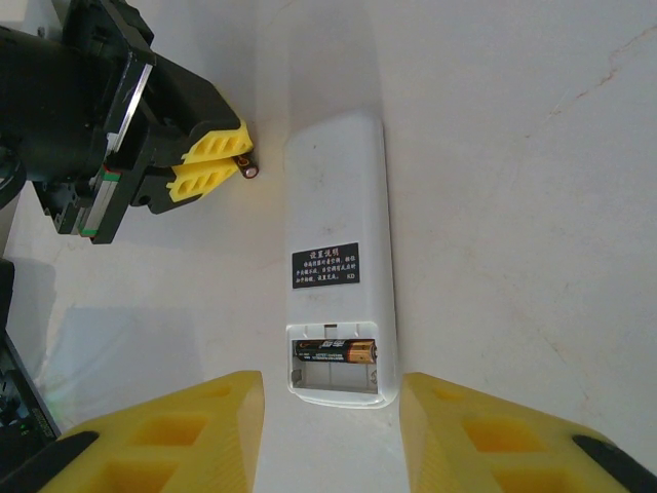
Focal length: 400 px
Input: Give me the depth of the remote control. (Unit: cm)
Output: 17.7 cm
Input: How long is the remote control, as best you can tell, in cm?
Output: 13.1 cm
